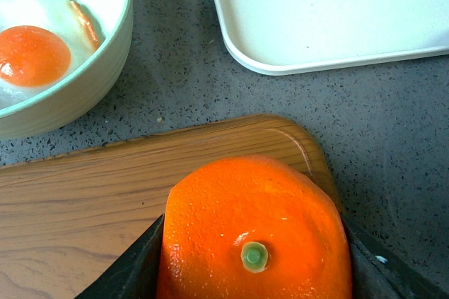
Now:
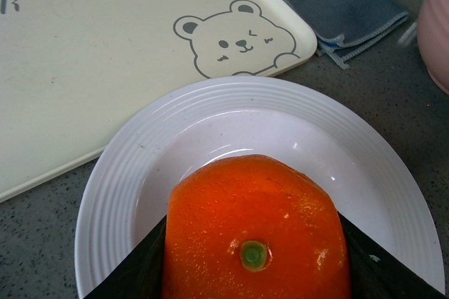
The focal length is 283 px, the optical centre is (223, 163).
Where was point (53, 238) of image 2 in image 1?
[385, 118]
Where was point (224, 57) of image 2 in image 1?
out of view
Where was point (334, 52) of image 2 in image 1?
out of view
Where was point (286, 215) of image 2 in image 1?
moved
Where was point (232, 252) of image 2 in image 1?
moved
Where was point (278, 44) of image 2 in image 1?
out of view
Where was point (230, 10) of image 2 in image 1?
out of view
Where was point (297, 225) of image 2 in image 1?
moved
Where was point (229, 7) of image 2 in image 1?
out of view
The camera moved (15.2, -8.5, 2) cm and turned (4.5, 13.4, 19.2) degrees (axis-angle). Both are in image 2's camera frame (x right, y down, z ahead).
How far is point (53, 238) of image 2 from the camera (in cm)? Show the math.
In image 1: (385, 118)
Lens distortion: small
Corrected for the turn = (385, 118) rotated by (-4.5, -13.4, -19.2) degrees = (289, 108)
Shift in x = 289 − 53 = 236 px
Pixels from centre = 289 − 223 = 66 px
Depth = (focal length × move right − pixels from centre × move ahead) ÷ shift = (283 × 15.2 − 66 × 2) ÷ 236 = (4301.6 − 132) ÷ 236 = 4169.6 ÷ 236 = 17.7 cm
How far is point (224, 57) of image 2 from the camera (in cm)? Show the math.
In image 1: out of view, so can't triangulate
Estimated depth ≈ 26.0 cm
